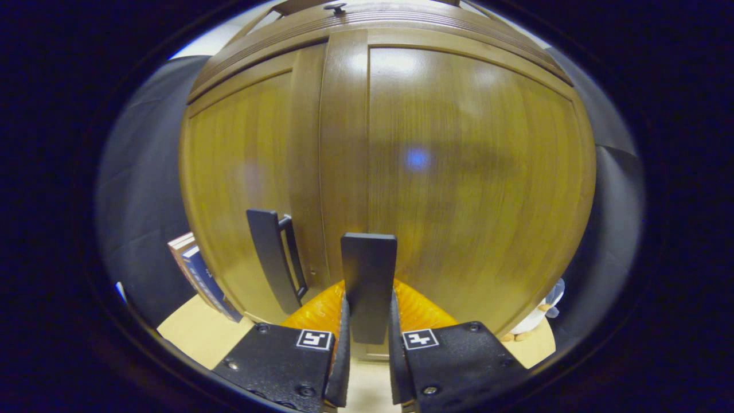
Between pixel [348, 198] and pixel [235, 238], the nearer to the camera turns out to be pixel [348, 198].
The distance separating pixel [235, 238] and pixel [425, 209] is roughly 215 millimetres.
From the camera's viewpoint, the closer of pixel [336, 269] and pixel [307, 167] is pixel [307, 167].
